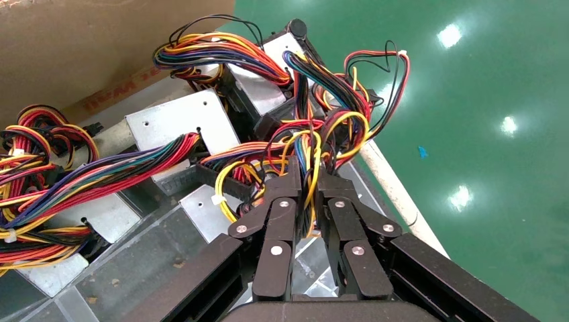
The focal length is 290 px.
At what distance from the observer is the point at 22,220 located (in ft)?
0.600

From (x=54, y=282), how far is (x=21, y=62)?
0.561ft

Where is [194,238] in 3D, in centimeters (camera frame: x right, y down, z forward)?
(-12.6, 10.3, 40.3)

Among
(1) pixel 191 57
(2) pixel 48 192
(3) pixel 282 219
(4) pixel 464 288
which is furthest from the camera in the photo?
(1) pixel 191 57

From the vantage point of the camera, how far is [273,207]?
0.370 ft

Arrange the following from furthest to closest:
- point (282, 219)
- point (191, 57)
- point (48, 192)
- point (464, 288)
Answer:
point (191, 57) > point (48, 192) > point (282, 219) > point (464, 288)

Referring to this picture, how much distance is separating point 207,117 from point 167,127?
0.036 meters

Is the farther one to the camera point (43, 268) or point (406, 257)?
point (43, 268)

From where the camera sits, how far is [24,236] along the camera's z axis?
0.626ft

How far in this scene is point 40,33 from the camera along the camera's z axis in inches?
8.54

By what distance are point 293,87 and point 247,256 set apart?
234 millimetres

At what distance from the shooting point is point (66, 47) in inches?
9.46

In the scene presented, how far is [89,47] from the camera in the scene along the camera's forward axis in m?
0.256

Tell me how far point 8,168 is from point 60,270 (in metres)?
0.084

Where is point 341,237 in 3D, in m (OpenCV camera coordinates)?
(0.018, 0.024, 0.094)

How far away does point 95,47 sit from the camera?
0.857 feet

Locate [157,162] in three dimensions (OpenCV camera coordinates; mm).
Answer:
(-95, -2, 216)

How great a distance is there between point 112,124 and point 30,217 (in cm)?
29.2

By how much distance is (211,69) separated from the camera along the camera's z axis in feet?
1.035

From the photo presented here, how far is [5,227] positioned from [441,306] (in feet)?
0.787

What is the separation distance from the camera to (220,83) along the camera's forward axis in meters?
0.318

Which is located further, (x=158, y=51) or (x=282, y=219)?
(x=158, y=51)

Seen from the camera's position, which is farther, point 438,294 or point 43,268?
point 43,268
